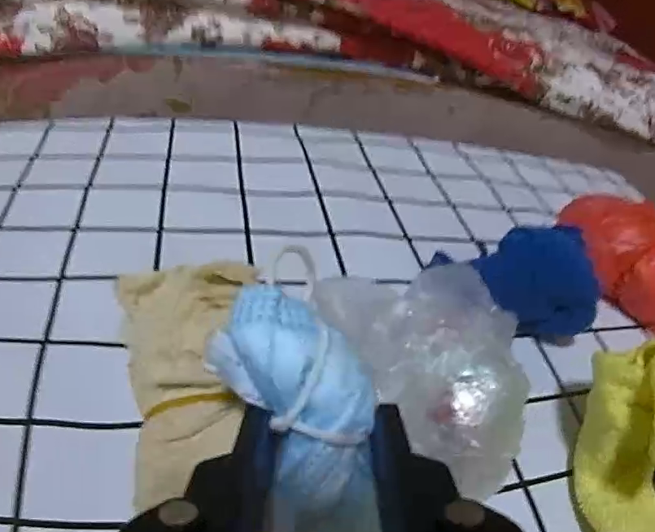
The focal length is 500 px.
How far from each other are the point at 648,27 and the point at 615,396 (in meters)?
1.324

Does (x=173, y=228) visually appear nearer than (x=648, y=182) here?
Yes

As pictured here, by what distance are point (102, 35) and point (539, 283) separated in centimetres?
35.6

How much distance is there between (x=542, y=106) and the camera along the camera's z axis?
465 mm

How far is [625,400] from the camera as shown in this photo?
157 millimetres

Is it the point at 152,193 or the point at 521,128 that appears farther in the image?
the point at 521,128

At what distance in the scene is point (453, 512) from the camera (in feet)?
0.248

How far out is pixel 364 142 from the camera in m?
0.367

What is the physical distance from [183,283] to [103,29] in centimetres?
28.9

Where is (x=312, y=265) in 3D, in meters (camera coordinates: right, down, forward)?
(-0.007, 0.000, 0.238)

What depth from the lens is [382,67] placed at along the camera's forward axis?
41.4cm

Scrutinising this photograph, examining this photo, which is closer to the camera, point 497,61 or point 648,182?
point 497,61

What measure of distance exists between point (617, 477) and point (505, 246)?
0.372 ft

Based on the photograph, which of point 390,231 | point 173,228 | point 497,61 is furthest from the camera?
point 497,61

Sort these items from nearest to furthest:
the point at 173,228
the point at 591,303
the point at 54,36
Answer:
1. the point at 591,303
2. the point at 173,228
3. the point at 54,36

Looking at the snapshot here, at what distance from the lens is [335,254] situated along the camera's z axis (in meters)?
0.254

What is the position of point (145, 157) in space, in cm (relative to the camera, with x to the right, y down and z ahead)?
(-11.4, -6.9, 29.3)

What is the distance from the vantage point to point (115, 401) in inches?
6.38

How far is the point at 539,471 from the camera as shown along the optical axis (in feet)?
0.567

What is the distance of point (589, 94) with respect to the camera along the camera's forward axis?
0.477 m

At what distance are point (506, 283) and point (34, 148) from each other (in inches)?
11.47

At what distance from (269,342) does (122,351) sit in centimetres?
10.0

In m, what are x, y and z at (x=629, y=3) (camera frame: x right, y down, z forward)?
(0.835, -0.739, 1.057)
